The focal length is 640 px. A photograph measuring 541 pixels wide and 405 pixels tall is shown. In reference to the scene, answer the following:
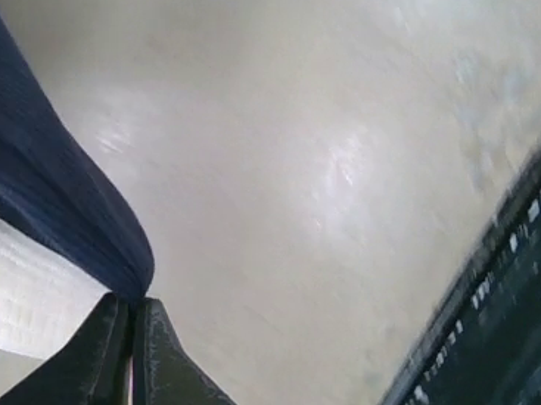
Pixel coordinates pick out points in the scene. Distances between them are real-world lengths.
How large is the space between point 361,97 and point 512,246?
0.124 meters

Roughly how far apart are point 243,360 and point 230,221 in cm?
9.4

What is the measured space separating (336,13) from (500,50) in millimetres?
85

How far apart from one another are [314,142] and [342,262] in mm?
75

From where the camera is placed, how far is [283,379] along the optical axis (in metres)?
0.403

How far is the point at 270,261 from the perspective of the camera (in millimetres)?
369

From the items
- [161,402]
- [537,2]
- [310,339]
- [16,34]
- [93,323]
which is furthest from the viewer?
[310,339]

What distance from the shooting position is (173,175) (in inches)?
13.49

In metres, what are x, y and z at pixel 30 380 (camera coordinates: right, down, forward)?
(-0.034, 0.026, 0.087)

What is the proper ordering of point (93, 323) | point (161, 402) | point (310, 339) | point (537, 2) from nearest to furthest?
point (161, 402), point (93, 323), point (537, 2), point (310, 339)

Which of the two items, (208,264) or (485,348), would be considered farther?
(485,348)

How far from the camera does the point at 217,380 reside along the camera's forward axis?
0.398m

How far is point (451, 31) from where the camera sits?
1.086 ft

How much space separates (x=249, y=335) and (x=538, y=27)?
22.5 cm

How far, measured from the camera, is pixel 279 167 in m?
0.348

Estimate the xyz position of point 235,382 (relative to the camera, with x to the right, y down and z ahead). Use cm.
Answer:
(-2.3, 11.2, 40.0)

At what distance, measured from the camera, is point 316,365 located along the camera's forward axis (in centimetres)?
40.1

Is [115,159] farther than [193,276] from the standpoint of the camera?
No

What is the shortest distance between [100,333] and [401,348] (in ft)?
1.048

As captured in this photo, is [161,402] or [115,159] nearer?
[161,402]

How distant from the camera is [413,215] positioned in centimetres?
36.8

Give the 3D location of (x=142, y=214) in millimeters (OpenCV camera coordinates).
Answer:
(-72, 7, 349)

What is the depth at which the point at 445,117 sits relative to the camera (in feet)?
1.142
